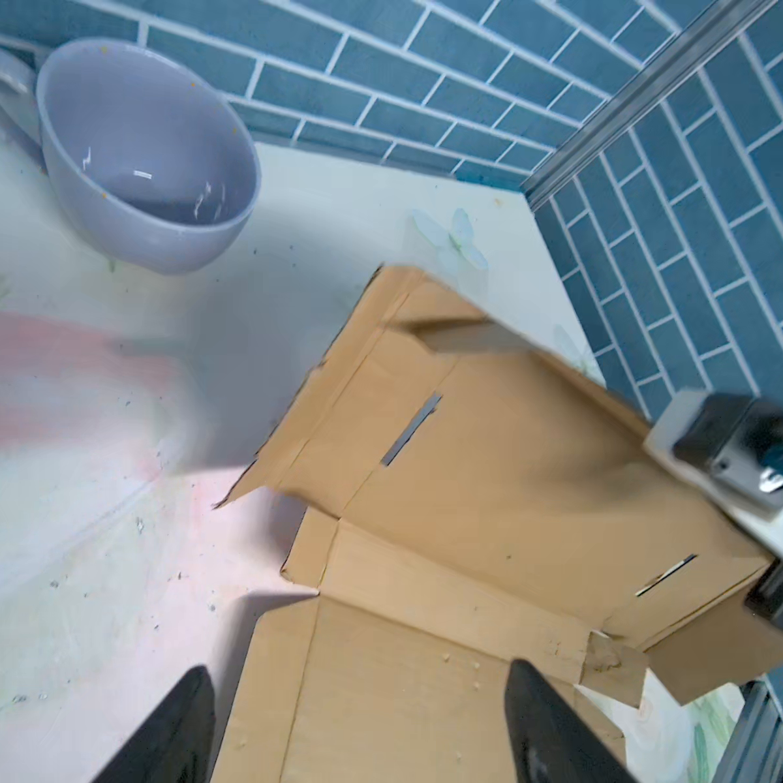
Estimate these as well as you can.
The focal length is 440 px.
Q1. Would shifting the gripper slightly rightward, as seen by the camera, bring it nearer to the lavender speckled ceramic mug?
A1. no

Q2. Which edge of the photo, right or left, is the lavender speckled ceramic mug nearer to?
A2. left

